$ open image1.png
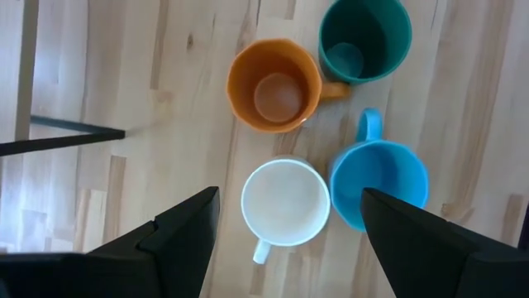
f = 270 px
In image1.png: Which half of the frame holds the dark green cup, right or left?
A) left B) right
B) right
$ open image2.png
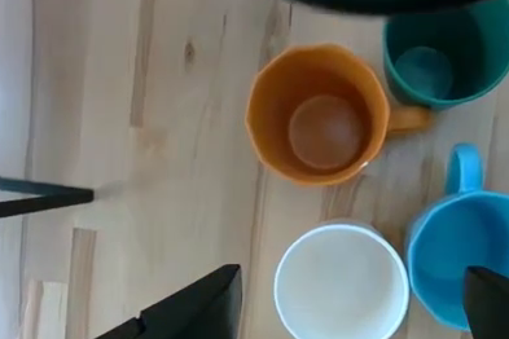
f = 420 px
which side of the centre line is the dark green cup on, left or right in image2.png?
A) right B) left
A) right
